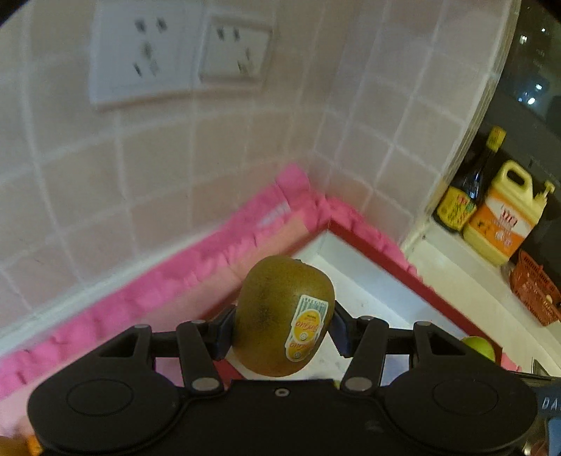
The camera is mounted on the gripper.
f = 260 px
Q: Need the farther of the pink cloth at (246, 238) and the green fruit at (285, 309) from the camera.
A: The pink cloth is the farther one.
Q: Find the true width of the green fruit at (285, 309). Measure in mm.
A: About 43 mm, judging by the image.
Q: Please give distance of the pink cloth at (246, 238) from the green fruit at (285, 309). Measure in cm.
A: I'd say 25.3 cm.
